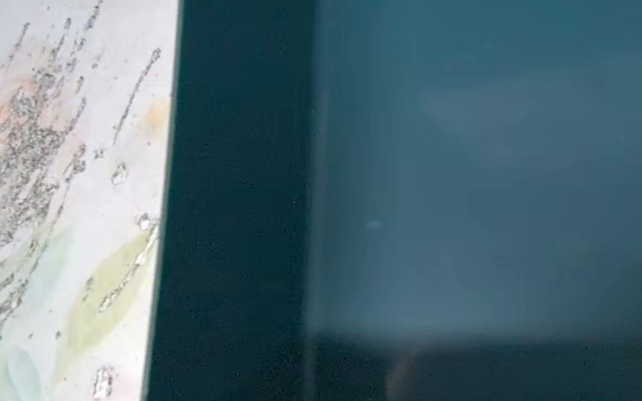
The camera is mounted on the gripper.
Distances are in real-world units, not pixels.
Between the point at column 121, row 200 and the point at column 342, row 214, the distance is 110 millimetres.
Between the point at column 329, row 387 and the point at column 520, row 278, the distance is 70 millimetres.
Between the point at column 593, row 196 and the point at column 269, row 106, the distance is 100 millimetres.
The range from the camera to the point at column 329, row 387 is 179 millimetres.
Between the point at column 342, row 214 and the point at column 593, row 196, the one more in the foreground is the point at column 593, row 196.
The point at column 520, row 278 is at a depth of 152 millimetres.
